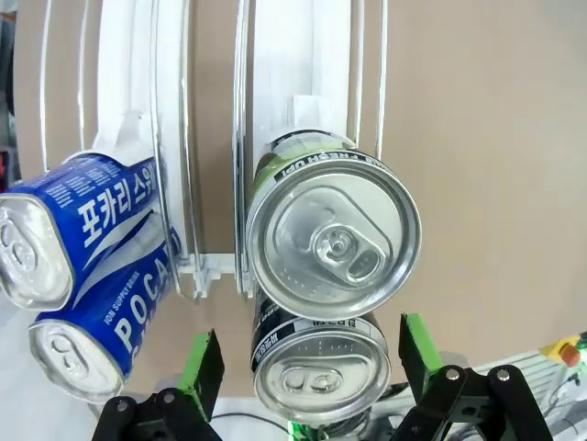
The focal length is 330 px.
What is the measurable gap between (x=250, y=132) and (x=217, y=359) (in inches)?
6.04

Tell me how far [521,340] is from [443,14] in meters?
0.37

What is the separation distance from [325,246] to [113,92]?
0.672 feet

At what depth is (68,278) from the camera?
0.10 metres

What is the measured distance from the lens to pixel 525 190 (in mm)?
259

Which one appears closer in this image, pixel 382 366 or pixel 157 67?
pixel 382 366

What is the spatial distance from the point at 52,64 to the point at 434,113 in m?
0.30

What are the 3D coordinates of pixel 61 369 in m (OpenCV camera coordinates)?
(-0.112, 0.062, 0.119)

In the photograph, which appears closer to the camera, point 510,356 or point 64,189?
point 64,189

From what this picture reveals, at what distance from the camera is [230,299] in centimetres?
27.3

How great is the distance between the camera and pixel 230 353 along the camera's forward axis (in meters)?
0.29

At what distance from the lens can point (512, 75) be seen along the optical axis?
218mm

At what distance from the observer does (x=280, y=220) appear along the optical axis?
3.73 inches

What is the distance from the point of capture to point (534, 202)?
0.26m

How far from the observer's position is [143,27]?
0.601ft

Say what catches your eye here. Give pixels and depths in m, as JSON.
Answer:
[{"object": "black can", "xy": [321, 367], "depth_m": 0.116}]

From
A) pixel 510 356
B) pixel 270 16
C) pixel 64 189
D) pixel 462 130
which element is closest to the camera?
pixel 64 189

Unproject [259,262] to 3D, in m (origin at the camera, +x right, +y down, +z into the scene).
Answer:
(-0.012, 0.007, 0.098)
